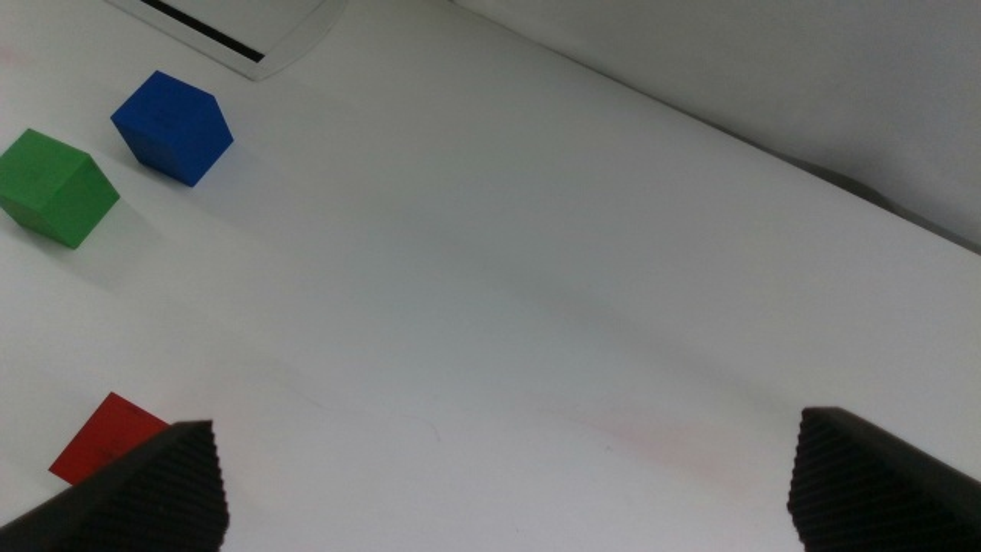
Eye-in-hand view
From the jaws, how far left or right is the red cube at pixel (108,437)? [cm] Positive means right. -22
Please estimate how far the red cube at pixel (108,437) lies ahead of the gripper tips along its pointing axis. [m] 0.23
